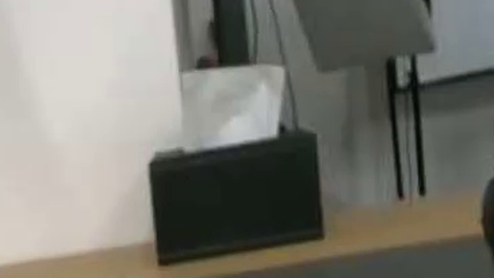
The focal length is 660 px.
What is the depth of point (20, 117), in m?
0.947
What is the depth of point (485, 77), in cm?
284.3
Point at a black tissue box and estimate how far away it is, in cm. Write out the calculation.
Location: (240, 198)
Edges: (154, 210), (318, 183)
Span in the image = sqrt((318 - 154)^2 + (210 - 183)^2) = 166 px
True span: about 19.3 cm
Depth = focal length * true span / span in the image = 660 * 19.3 / 166 = 76.7 cm
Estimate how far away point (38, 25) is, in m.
0.935
